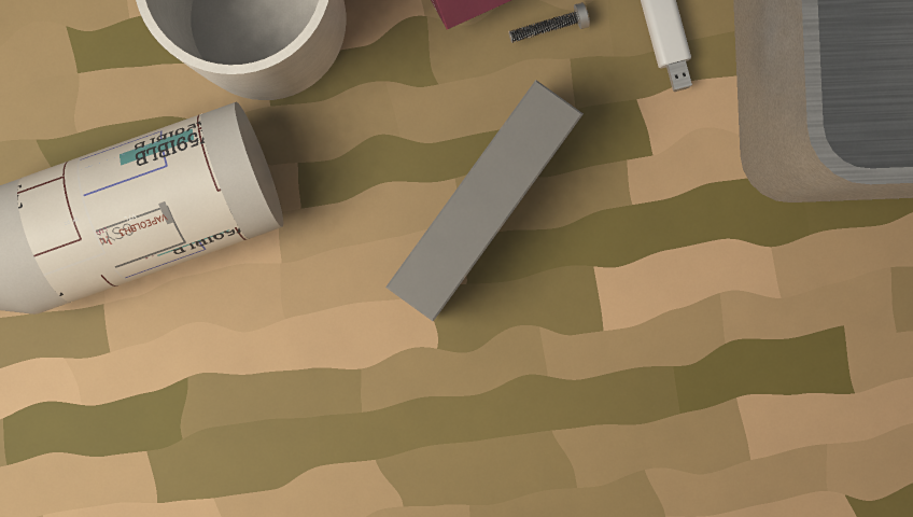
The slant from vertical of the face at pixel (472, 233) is 90 deg.
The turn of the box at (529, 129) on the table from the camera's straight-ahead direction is 36 deg.
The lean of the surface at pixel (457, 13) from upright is 38 deg.
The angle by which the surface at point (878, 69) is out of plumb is 90 deg.
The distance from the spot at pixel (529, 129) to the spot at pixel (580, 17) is 6.9 centimeters.
